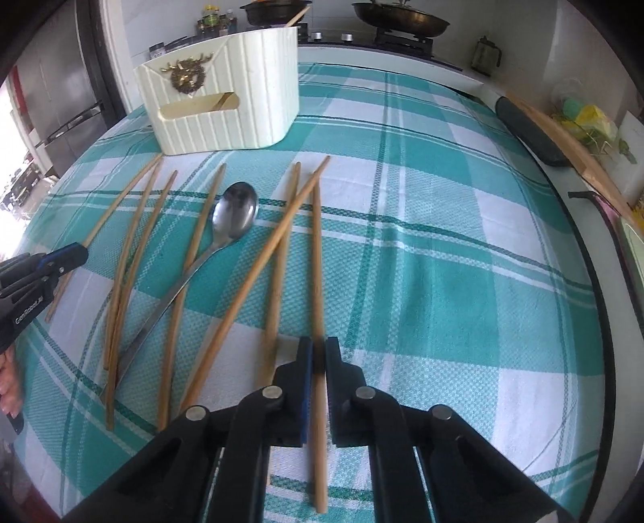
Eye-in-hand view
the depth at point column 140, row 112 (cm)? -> 36.3 cm.
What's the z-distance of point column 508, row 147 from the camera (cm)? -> 27.0 cm.
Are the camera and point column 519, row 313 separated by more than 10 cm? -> Yes.
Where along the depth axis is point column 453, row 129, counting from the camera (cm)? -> 27.1 cm.
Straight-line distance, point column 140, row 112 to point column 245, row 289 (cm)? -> 57.9 cm.
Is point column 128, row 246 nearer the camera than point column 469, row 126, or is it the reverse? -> Point column 128, row 246.
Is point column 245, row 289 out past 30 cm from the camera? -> No.
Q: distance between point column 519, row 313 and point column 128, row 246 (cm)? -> 30.2 cm.
